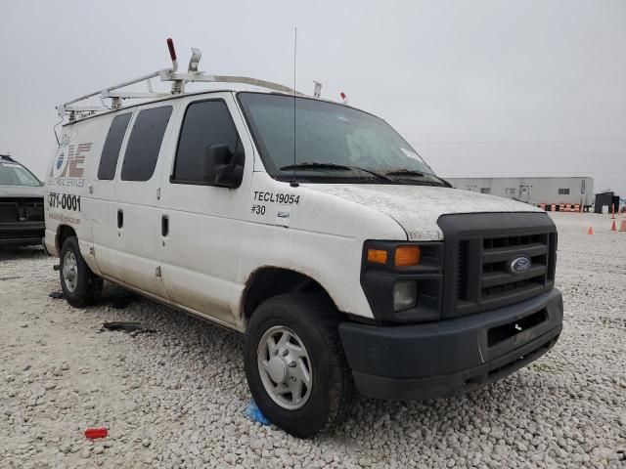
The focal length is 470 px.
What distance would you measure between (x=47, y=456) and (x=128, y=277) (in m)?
1.93

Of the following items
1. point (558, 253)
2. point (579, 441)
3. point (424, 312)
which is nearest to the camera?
point (424, 312)

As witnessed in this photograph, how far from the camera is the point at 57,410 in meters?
3.03

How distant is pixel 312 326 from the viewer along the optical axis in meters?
2.55

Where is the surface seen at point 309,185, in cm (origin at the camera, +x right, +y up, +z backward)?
(-2, 30, -279)

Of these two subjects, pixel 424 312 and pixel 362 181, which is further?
pixel 362 181

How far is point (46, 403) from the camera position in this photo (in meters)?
3.12

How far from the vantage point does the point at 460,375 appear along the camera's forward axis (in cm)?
235

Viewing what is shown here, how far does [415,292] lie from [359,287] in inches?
11.5

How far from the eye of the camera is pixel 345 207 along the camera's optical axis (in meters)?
2.48

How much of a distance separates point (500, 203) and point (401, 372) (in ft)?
4.40

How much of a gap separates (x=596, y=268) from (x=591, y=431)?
686 centimetres

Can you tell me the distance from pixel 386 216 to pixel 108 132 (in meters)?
3.62

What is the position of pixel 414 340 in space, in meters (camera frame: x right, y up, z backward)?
(0.49, -0.52, -2.26)

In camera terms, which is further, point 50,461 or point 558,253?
point 558,253

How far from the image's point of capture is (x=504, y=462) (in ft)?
8.45

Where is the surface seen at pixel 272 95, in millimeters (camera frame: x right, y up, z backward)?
(-308, 1058, -3529)

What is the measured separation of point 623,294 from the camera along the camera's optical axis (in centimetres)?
649

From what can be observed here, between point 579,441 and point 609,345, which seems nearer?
point 579,441

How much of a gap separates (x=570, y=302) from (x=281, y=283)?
456cm

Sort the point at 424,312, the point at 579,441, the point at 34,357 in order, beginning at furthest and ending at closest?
1. the point at 34,357
2. the point at 579,441
3. the point at 424,312

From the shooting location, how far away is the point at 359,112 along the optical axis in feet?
13.5

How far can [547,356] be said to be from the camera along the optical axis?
412 centimetres
